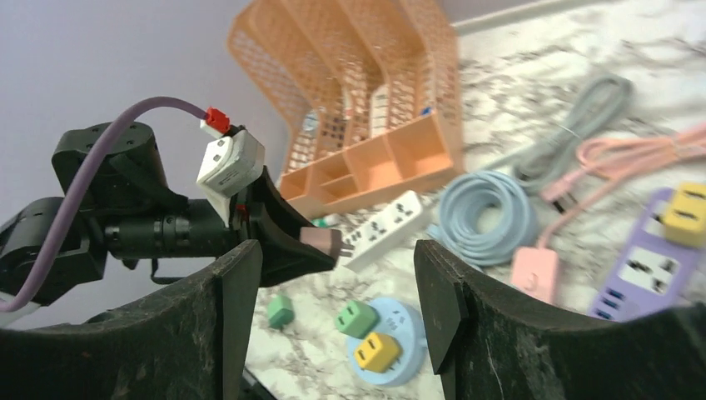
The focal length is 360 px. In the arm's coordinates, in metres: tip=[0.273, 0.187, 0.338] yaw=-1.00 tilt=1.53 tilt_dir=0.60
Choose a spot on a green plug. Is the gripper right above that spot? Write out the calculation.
Green plug: pixel (356, 320)
Going straight down, the gripper lands at: (555, 372)
Gap right in the image ~ -0.194 m
Gap up in the image ~ 0.077 m
Image right, in the arm's axes = (cos(yaw), sin(yaw)) = (cos(-1.00), sin(-1.00)) = (0.540, -0.841)
Image up, in the arm's axes = (-sin(yaw), cos(yaw)) = (0.841, 0.540)
Move = gap right * image right + gap up * image up = -0.194 * (0.540, -0.841) + 0.077 * (0.841, 0.540) = (-0.040, 0.205) m
Target = tip + move = (0.273, 0.187) + (-0.040, 0.205) = (0.233, 0.392) m
Length of the move = sqrt((-0.040)**2 + 0.205**2) = 0.209 m
Lined up (within 0.02 m)? 0.209 >= 0.02, so no
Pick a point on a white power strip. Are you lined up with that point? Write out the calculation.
White power strip: pixel (403, 218)
Going straight down, the gripper lands at: (555, 372)
Gap right in the image ~ -0.129 m
Gap up in the image ~ 0.219 m
Image right, in the arm's axes = (cos(yaw), sin(yaw)) = (cos(-1.00), sin(-1.00)) = (0.540, -0.841)
Image up, in the arm's axes = (-sin(yaw), cos(yaw)) = (0.841, 0.540)
Move = gap right * image right + gap up * image up = -0.129 * (0.540, -0.841) + 0.219 * (0.841, 0.540) = (0.115, 0.227) m
Target = tip + move = (0.273, 0.187) + (0.115, 0.227) = (0.388, 0.414) m
Length of the move = sqrt(0.115**2 + 0.227**2) = 0.254 m
Lined up (within 0.02 m)? 0.254 >= 0.02, so no
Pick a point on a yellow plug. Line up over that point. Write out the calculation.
Yellow plug: pixel (684, 214)
Going straight down, the gripper lands at: (555, 372)
Gap right in the image ~ 0.145 m
Gap up in the image ~ 0.083 m
Image right, in the arm's axes = (cos(yaw), sin(yaw)) = (cos(-1.00), sin(-1.00)) = (0.540, -0.841)
Image up, in the arm's axes = (-sin(yaw), cos(yaw)) = (0.841, 0.540)
Move = gap right * image right + gap up * image up = 0.145 * (0.540, -0.841) + 0.083 * (0.841, 0.540) = (0.148, -0.077) m
Target = tip + move = (0.273, 0.187) + (0.148, -0.077) = (0.421, 0.110) m
Length of the move = sqrt(0.148**2 + (-0.077)**2) = 0.167 m
Lined up already (within 0.02 m)? 0.167 >= 0.02, so no
